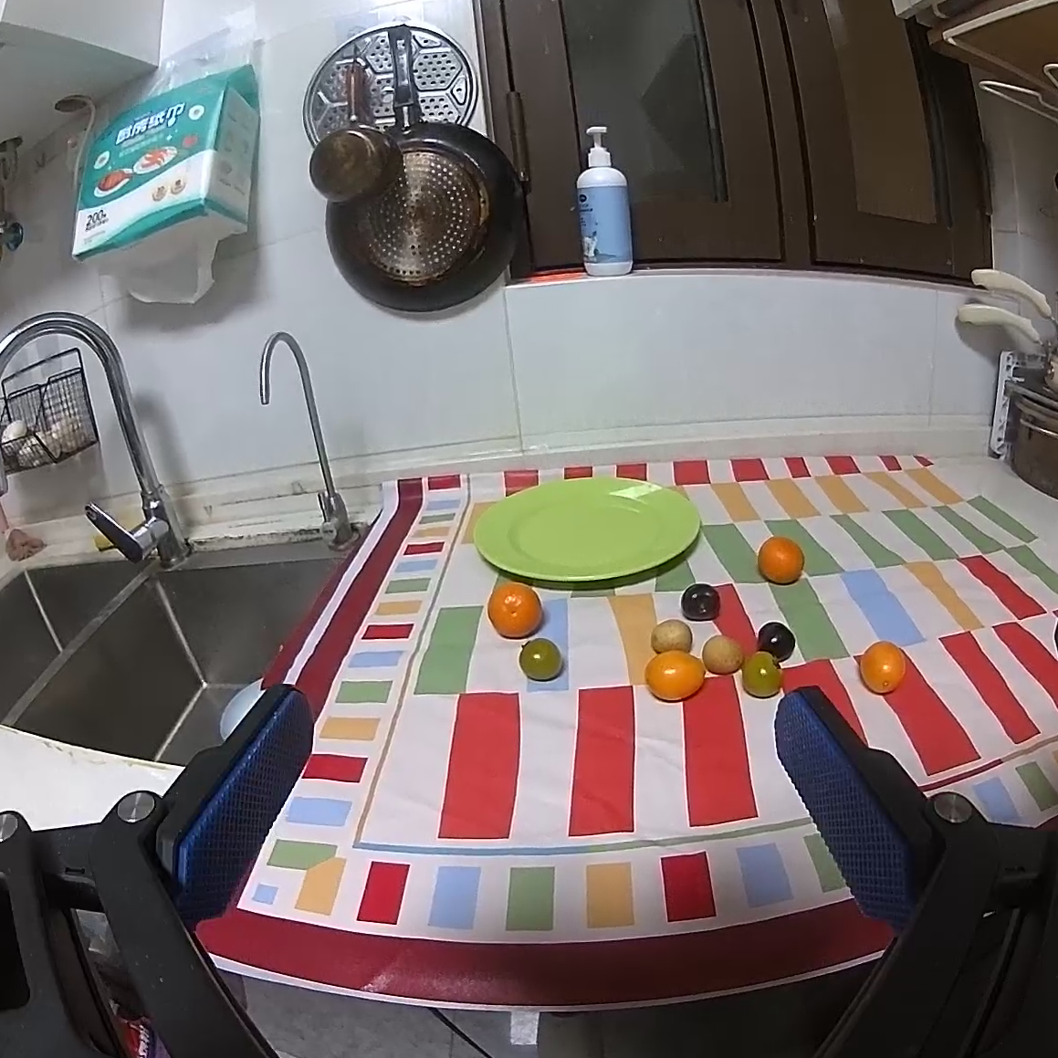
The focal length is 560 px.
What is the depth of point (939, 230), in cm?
58.9
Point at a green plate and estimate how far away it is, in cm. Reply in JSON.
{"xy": [568, 529], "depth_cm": 56.4}
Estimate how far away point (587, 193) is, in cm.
55.9
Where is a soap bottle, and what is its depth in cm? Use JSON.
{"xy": [603, 200], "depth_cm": 55.7}
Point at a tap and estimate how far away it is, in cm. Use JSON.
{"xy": [162, 533], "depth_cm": 61.7}
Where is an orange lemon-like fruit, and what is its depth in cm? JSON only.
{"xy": [675, 674], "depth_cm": 33.3}
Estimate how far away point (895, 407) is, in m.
0.654
